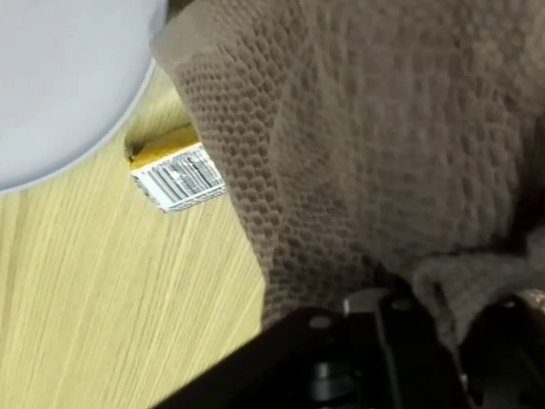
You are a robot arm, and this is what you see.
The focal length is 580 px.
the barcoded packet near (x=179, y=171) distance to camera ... 31.0 cm
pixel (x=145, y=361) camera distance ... 47.3 cm
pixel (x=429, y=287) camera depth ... 12.7 cm
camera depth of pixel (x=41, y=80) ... 29.5 cm
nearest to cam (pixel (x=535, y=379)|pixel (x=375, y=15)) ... Pixel (x=535, y=379)
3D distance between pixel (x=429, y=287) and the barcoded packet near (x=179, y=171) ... 20.5 cm
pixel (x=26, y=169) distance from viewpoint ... 32.5 cm
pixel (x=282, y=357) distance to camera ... 10.9 cm
